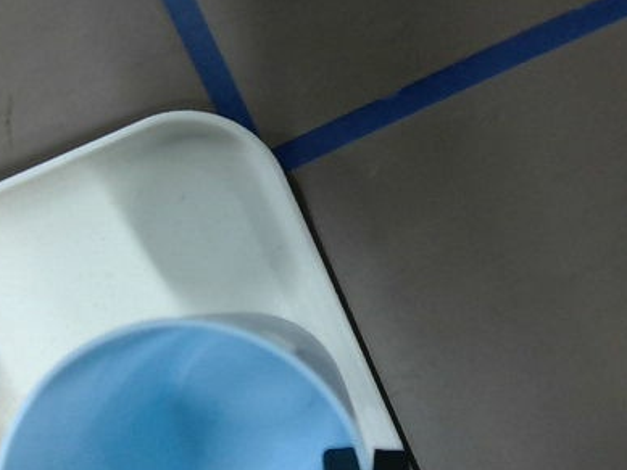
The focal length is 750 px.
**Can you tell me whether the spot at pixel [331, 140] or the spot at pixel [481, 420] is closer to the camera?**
The spot at pixel [331, 140].

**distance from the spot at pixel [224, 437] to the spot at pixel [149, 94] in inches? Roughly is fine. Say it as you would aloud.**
Five inches.

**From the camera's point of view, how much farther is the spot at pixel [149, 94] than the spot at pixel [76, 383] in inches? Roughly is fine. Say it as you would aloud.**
Three inches.

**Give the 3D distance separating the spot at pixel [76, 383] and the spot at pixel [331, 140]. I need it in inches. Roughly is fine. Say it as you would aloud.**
Five inches.

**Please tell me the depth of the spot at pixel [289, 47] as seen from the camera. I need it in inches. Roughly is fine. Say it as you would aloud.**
Ten inches.

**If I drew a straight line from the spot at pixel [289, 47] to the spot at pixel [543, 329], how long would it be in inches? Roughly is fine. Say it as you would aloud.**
Six inches.

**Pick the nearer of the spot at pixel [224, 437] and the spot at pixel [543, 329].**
The spot at pixel [224, 437].

